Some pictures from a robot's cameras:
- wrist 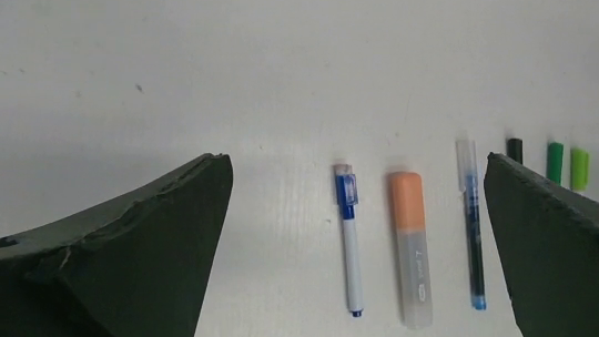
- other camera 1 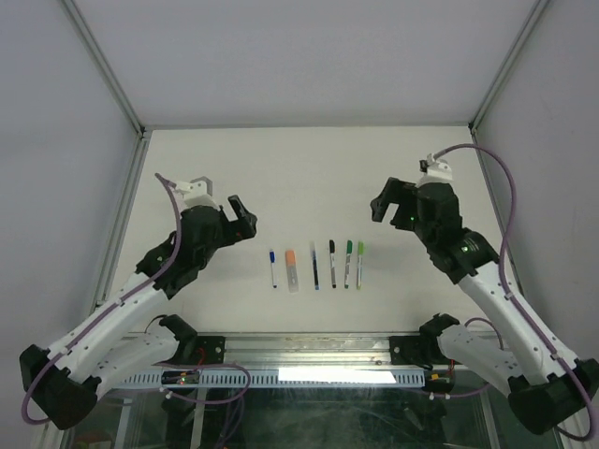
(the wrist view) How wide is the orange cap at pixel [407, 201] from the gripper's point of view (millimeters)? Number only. 23
